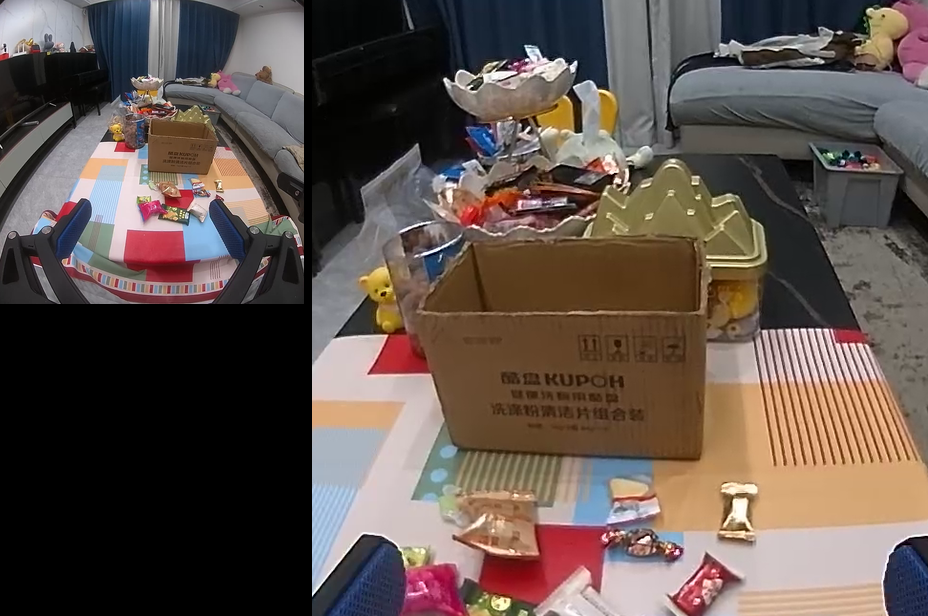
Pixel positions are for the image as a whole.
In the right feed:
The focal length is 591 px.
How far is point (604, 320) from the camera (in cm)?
43.4
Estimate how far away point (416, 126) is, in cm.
214.5
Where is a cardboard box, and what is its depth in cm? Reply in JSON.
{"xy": [575, 353], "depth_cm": 45.4}
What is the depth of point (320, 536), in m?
0.455
